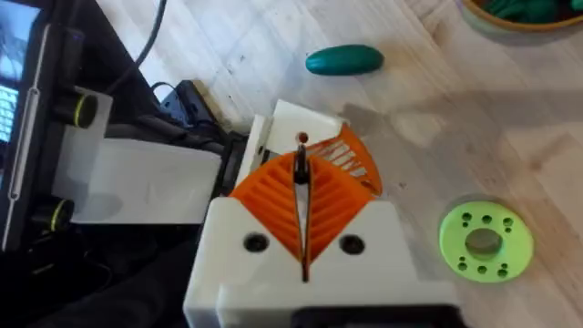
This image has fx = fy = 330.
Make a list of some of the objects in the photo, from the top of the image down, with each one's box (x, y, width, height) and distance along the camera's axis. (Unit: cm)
brown bowl: [460, 0, 123, 32]; 27.5 cm
black electronic device: [0, 0, 97, 251]; 16.3 cm
green oval object: [306, 45, 78, 31]; 37.6 cm
lime green round disc: [439, 201, 95, 81]; 35.0 cm

